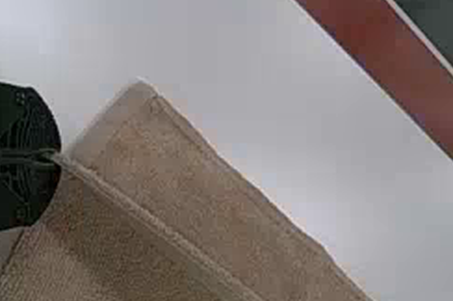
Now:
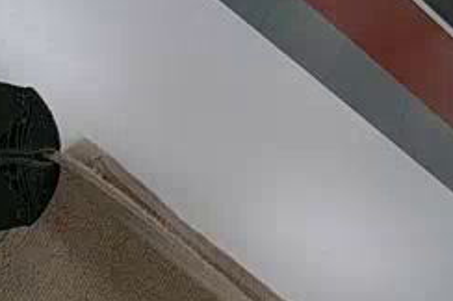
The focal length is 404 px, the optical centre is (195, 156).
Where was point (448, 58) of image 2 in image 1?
[406, 49]
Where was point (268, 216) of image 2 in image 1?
[292, 132]
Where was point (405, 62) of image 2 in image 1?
[369, 49]
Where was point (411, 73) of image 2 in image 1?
[374, 60]
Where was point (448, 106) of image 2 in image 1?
[405, 93]
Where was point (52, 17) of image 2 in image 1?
out of view
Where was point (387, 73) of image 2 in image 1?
[352, 58]
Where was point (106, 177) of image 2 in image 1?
moved
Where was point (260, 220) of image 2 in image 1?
[286, 134]
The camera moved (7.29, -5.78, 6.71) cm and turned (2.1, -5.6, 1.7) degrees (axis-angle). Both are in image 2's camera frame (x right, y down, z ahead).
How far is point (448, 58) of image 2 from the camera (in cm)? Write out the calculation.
Match in image 1: (406, 49)
Lens distortion: small
Corrected for the turn = (406, 49) rotated by (-2.1, 5.6, -1.7) degrees = (453, 52)
Shift in y = 52 - 58 = -6 px, too small to triangulate
Depth by eye ≈ 244.1 cm
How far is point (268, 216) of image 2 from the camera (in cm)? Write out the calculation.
Match in image 1: (292, 132)
Lens distortion: small
Corrected for the turn = (292, 132) rotated by (-2.1, 5.6, -1.7) degrees = (334, 143)
Shift in y = 143 - 216 = -73 px
Pixels from centre = 143 - 156 = -13 px
Depth = (focal length × move down - pixels from centre × move ahead) / shift = (404 × (-5.78) - (-13) × 6.71) / (-73) = (-2335.12 - (-87.23)) / (-73) = -2247.89 / (-73) = 30.8 cm
